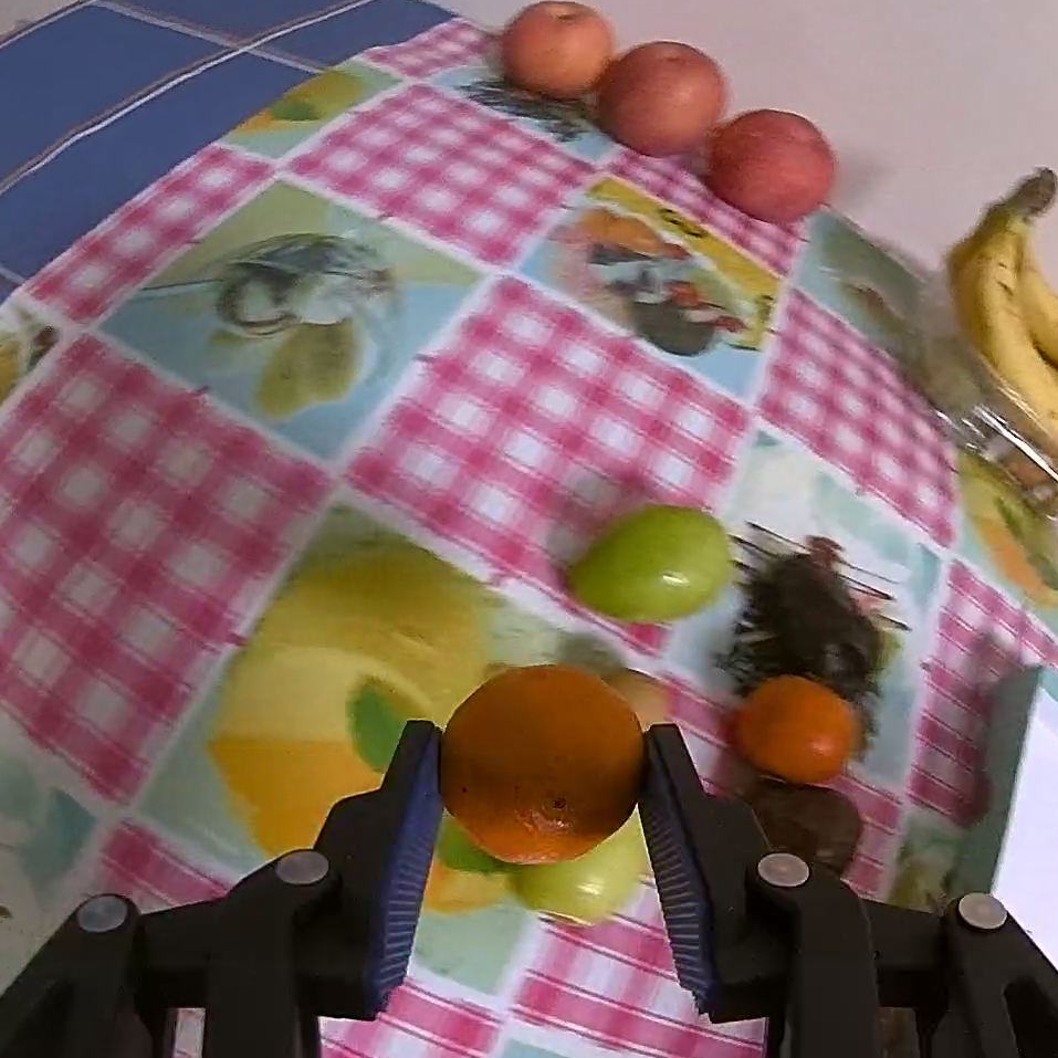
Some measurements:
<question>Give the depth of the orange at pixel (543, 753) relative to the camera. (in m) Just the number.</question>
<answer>0.101</answer>
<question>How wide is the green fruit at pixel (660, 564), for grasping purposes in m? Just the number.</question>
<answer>0.050</answer>
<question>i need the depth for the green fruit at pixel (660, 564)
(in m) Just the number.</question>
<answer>0.201</answer>
